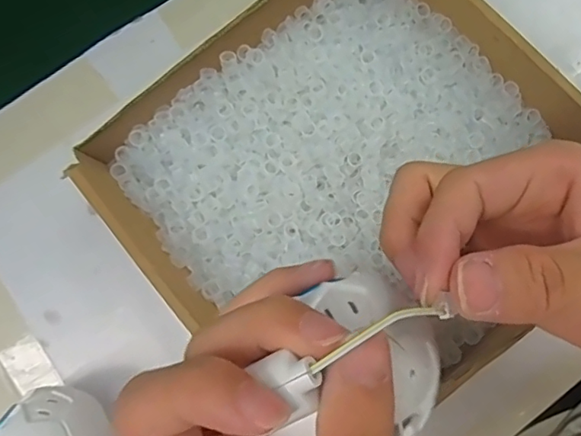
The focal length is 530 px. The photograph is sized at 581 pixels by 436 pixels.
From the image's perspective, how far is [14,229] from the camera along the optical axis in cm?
35.9

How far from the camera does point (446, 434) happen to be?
1.406 feet

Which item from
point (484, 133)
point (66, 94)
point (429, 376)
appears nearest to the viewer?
point (429, 376)

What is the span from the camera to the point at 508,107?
0.873 feet

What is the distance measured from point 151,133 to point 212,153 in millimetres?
33

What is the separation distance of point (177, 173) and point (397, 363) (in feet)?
0.56

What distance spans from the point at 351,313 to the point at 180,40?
247 millimetres

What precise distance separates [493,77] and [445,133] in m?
0.04

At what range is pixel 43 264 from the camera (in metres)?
0.35

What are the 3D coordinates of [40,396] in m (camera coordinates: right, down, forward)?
(-0.119, 0.087, 0.292)

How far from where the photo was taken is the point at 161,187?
289 millimetres

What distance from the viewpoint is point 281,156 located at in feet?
0.96

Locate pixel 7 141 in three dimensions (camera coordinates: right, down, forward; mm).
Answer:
(-176, -50, 371)

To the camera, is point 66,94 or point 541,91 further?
point 66,94

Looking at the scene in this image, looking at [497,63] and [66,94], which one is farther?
[66,94]

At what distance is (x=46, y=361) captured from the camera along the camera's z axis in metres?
0.34

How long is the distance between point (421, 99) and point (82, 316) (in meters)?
0.23

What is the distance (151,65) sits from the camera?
0.35m

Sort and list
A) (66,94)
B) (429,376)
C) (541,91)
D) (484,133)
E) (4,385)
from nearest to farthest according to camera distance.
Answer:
(429,376) < (541,91) < (484,133) < (4,385) < (66,94)

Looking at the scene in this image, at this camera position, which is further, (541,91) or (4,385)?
(4,385)

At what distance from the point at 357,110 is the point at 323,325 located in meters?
0.17

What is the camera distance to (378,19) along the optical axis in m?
0.29

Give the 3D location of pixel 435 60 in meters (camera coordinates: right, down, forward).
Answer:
(0.080, -0.088, 0.280)
